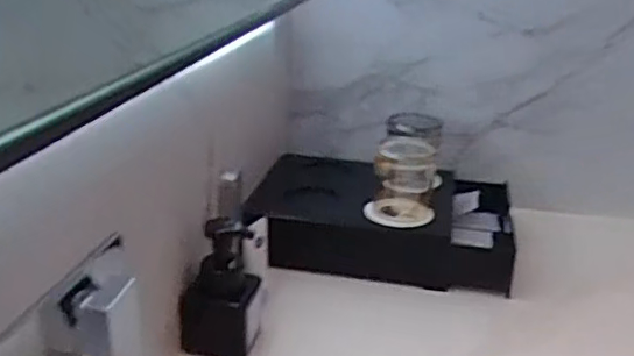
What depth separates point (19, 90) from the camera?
43.82 inches

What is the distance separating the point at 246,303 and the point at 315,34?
583 mm

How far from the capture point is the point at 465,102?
1.05 m

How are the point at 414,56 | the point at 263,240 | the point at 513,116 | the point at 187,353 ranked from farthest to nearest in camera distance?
the point at 414,56 > the point at 513,116 > the point at 263,240 > the point at 187,353

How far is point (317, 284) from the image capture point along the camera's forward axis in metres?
0.83

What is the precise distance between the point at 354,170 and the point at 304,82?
19.5 cm

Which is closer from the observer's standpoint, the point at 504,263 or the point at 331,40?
the point at 504,263

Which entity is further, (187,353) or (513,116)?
(513,116)

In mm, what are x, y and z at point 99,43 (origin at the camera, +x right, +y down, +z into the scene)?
(-358, -222, 1100)

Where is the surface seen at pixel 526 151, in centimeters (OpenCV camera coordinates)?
(33.0, -4.1, 105.2)

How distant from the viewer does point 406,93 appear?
1058 millimetres

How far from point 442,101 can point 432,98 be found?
0.052 feet

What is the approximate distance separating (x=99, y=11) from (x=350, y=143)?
45.7 centimetres

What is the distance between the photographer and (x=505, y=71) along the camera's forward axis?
1.00m

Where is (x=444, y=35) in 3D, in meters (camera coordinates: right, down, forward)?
(0.200, -0.224, 1.048)

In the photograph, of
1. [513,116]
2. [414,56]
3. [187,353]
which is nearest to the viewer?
[187,353]

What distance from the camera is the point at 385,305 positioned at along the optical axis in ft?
2.60

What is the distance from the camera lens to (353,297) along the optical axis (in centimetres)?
80.6

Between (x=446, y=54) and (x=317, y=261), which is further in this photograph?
(x=446, y=54)

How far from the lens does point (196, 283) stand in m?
0.66

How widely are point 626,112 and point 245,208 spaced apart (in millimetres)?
629

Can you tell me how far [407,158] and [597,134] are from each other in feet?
1.41

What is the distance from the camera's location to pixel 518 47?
37.67 inches
